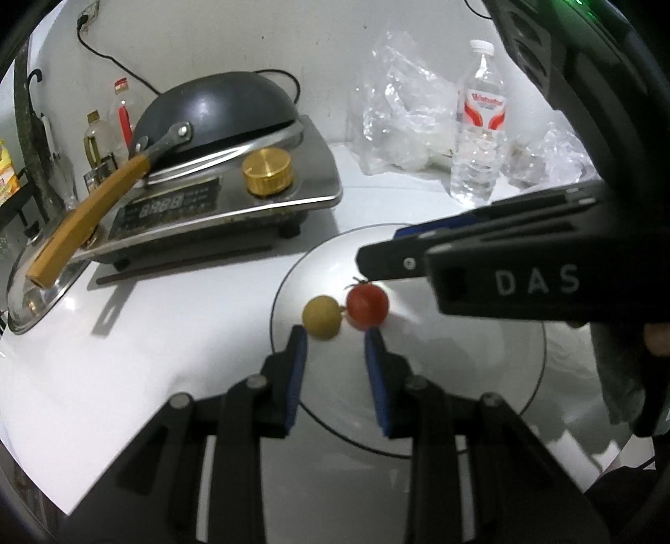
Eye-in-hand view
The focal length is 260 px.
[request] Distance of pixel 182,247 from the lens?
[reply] Close to 0.241 m.
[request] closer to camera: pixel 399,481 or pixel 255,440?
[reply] Pixel 255,440, by the look of it.
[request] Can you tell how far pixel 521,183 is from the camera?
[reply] Somewhere near 0.350 m.
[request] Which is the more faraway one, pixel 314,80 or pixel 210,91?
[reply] Pixel 314,80, by depth.
